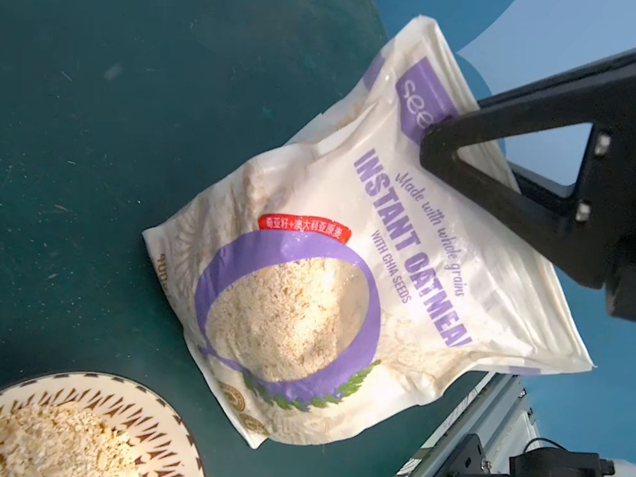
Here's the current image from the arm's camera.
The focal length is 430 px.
Between pixel (598, 238) and pixel (201, 240), the one closer to the camera is pixel (598, 238).
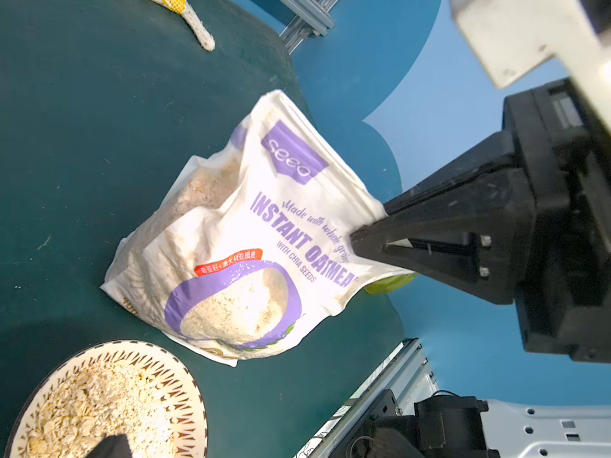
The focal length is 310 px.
Between pixel (591, 452) and pixel (46, 260), the one closer to the camera is pixel (46, 260).
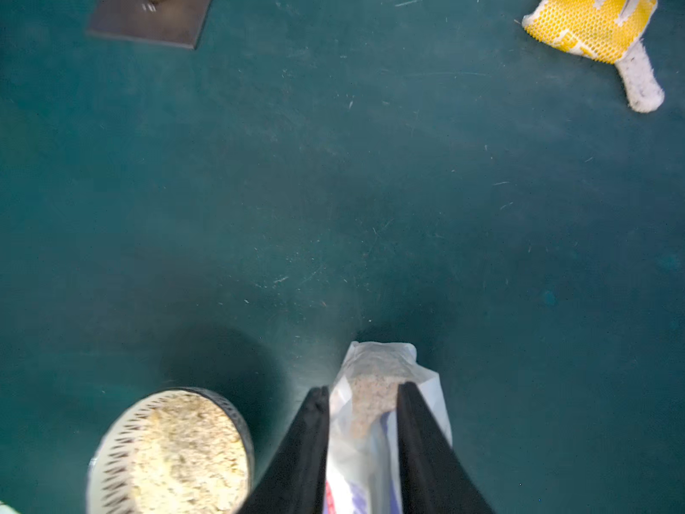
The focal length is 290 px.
Between pixel (335, 344) and pixel (188, 70), the one closer to the camera is pixel (335, 344).
